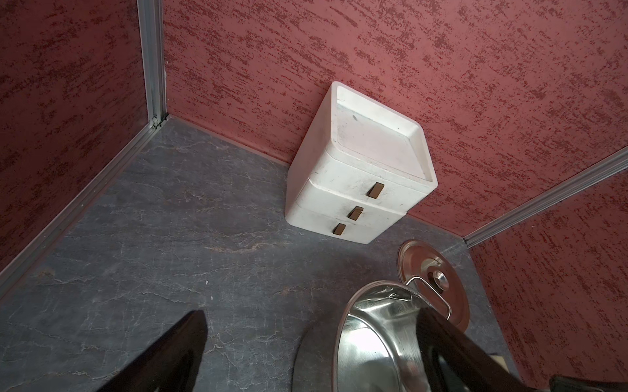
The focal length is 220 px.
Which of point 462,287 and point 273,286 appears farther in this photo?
point 462,287

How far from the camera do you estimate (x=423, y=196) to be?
0.497 meters

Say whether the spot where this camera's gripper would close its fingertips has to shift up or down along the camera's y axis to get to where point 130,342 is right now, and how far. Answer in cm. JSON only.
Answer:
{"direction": "down", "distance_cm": 15.5}

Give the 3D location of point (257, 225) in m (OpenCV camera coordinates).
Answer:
(-0.129, 0.069, 0.527)

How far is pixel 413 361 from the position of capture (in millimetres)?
447

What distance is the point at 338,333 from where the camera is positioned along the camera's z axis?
298mm

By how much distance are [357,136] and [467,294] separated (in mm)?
633

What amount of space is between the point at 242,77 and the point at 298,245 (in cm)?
41.2

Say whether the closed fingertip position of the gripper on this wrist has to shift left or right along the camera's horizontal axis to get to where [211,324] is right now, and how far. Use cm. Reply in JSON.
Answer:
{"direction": "left", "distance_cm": 17.3}

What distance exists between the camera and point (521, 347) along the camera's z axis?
680 millimetres

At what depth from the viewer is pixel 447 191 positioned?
0.754 m

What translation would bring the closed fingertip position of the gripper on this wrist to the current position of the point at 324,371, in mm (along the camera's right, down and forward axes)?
(17, 171, 198)

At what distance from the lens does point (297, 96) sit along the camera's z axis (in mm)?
565

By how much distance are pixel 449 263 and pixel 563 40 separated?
0.609 m

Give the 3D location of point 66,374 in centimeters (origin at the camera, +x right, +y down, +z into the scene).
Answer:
(-31.8, 21.9, 28.5)

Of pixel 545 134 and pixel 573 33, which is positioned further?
pixel 545 134

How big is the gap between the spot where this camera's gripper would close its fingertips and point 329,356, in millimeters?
246

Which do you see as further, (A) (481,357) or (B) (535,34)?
(B) (535,34)

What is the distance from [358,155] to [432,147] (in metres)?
0.349

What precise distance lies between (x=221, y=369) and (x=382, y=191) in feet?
1.377

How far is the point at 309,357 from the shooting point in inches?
14.02

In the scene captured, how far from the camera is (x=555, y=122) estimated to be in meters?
0.556

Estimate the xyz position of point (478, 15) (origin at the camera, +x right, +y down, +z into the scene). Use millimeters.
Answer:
(318, -321, 421)

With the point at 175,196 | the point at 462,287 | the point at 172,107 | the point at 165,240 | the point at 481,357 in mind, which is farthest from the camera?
the point at 462,287

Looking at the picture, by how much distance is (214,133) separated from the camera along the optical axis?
63.2 centimetres

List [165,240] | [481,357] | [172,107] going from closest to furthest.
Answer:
[481,357] → [165,240] → [172,107]

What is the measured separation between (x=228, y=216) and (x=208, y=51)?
0.359 m
